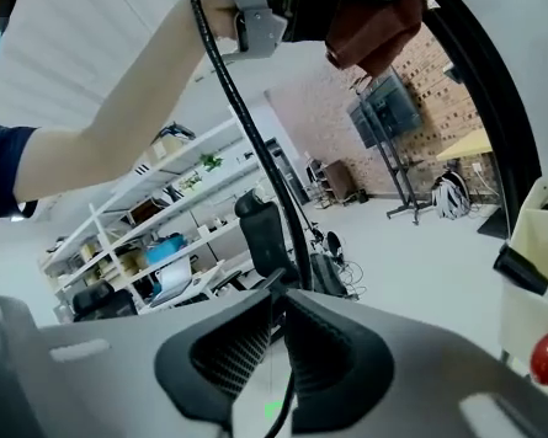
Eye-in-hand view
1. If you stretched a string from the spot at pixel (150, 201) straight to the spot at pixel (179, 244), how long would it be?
About 77.8 cm.
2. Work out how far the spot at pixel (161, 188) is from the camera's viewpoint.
About 193.2 cm.
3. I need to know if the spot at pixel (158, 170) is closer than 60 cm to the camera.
No.
